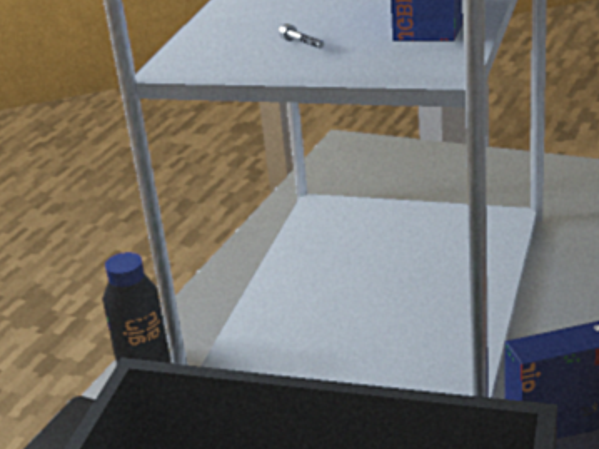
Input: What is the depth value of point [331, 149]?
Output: approx. 1205 millimetres
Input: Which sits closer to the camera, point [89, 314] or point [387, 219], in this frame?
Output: point [387, 219]
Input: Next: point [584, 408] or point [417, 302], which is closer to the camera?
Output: point [584, 408]
